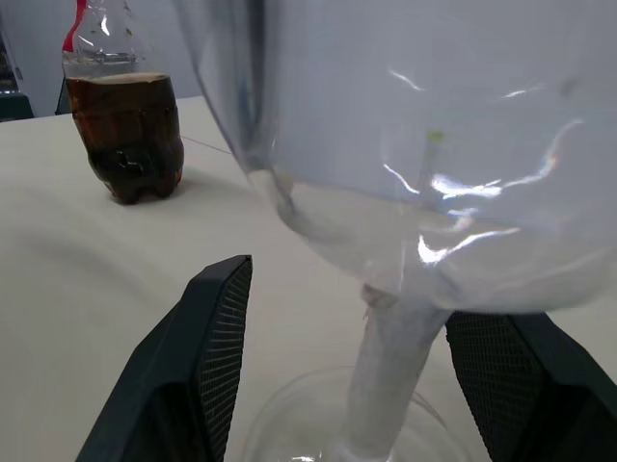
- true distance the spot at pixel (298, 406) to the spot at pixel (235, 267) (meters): 0.067
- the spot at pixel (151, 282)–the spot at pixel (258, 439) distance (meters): 0.107
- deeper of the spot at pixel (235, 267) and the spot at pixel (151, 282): spot at pixel (151, 282)
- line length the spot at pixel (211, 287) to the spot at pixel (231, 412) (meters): 0.027
